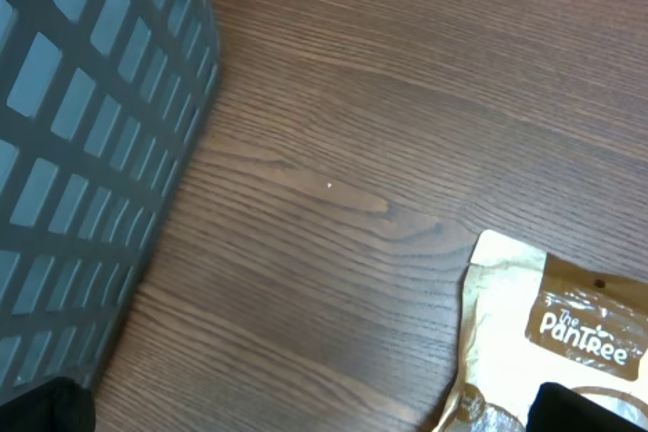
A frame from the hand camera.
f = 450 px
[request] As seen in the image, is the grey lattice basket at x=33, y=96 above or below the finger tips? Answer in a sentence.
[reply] The grey lattice basket at x=33, y=96 appears above the finger tips in the image.
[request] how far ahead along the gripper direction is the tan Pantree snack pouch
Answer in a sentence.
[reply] To be level with the tan Pantree snack pouch, the gripper must still advance 15.4 centimetres.
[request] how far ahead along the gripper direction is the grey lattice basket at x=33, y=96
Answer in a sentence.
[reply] The approach depth from the fingertips to the grey lattice basket is about 8.6 centimetres.
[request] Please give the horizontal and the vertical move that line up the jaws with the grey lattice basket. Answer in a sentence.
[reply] To line the gripper up with the grey lattice basket, it should move 8.9 centimetres left and 5.2 centimetres up.
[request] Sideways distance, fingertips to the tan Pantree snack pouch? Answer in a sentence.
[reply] The left/right gap between the gripper fingers and the tan Pantree snack pouch measures 16.6 centimetres right.
